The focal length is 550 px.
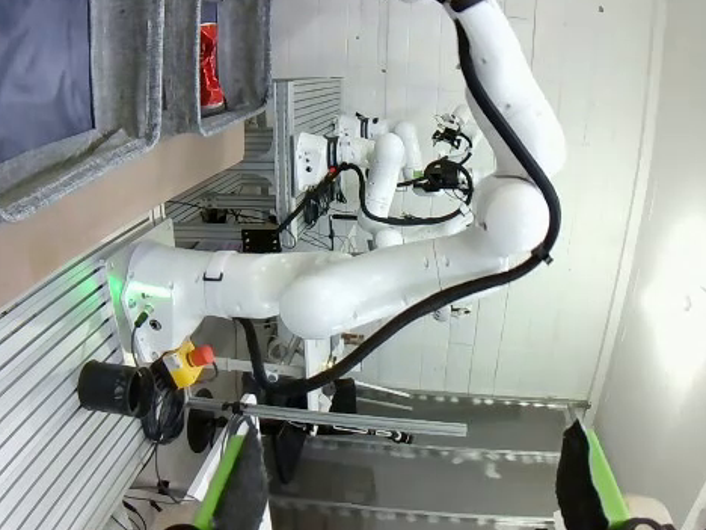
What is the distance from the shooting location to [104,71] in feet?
1.771

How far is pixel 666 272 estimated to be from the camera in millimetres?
2750

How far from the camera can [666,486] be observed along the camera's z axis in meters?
2.302

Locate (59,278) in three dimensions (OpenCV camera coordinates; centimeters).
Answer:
(-42.2, 1.3, 71.1)

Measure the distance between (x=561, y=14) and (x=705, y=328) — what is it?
6.781 ft

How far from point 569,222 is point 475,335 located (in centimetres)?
105.0

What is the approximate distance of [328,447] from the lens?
3502 millimetres

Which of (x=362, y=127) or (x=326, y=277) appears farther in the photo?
(x=362, y=127)

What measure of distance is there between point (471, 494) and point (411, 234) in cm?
202.3

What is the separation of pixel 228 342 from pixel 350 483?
1.179 metres

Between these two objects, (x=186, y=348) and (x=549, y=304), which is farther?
(x=549, y=304)

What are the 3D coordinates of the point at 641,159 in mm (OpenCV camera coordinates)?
(1852, -712, 3163)

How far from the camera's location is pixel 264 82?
89.4 centimetres

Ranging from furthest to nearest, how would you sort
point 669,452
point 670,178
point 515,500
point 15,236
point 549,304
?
point 549,304 → point 515,500 → point 670,178 → point 669,452 → point 15,236

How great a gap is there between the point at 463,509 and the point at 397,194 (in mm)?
2014

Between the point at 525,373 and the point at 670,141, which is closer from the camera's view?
the point at 670,141

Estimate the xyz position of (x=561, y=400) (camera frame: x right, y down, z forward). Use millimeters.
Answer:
(1590, 1023, 3874)

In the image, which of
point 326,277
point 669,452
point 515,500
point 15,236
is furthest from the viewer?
point 515,500

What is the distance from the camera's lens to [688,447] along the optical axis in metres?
2.164

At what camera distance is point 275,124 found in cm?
183.5

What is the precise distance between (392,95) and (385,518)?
2.641 m

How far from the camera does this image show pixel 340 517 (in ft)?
9.842

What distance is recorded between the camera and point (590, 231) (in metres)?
3.396
